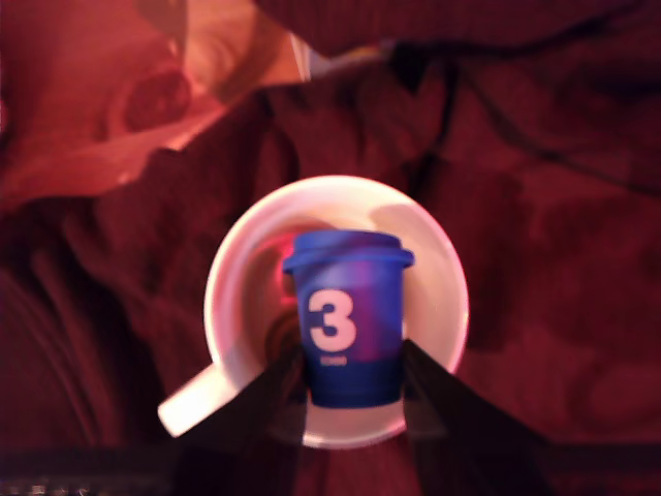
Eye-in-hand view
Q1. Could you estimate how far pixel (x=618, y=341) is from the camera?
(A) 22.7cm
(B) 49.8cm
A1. (A)

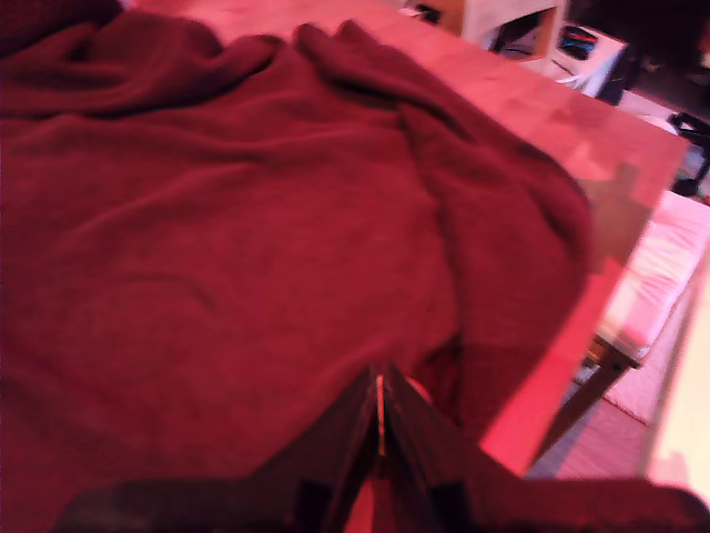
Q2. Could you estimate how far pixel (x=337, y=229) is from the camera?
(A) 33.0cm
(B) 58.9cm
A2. (A)

